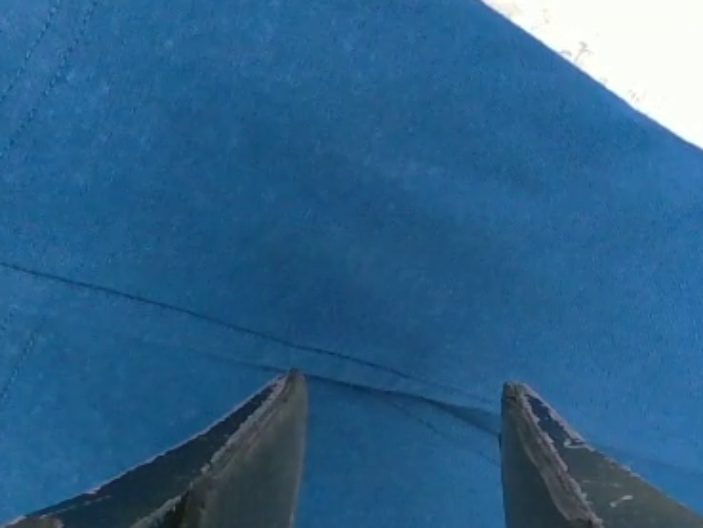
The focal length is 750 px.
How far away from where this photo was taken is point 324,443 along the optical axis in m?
0.22

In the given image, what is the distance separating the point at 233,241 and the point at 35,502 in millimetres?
84

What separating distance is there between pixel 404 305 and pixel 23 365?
9.9 cm

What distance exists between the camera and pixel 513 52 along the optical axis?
20.6 cm

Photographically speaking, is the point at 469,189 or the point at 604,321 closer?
the point at 469,189

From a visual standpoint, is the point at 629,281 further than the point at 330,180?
Yes

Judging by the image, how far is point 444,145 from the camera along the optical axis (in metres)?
0.21

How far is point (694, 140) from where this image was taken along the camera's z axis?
0.24m

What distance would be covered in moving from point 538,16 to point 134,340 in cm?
14.1

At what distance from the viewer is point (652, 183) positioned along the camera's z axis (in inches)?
9.06

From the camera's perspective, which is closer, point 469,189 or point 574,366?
point 469,189

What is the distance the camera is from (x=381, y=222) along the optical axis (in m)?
0.21

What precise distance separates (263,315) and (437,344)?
53mm

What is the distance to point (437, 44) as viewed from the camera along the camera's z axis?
0.20 metres

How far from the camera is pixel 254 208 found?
19.6 centimetres

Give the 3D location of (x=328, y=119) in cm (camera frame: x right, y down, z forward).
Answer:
(-0.5, -3.7, 19.6)

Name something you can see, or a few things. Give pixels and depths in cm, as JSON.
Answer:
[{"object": "navy t-shirt", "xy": [399, 189], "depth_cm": 20.7}]

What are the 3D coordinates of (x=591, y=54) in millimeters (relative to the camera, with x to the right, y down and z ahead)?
(71, -62, 219)
